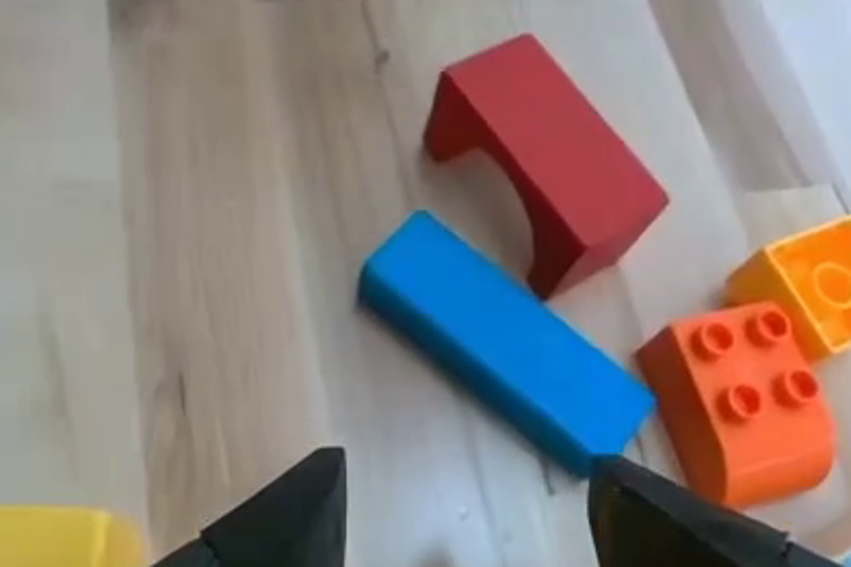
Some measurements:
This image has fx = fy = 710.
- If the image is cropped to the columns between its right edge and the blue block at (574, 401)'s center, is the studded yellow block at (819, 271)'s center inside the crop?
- yes
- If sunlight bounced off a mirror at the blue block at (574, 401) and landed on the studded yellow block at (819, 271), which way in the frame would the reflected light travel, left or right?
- right
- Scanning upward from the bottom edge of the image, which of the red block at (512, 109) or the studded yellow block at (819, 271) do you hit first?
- the studded yellow block
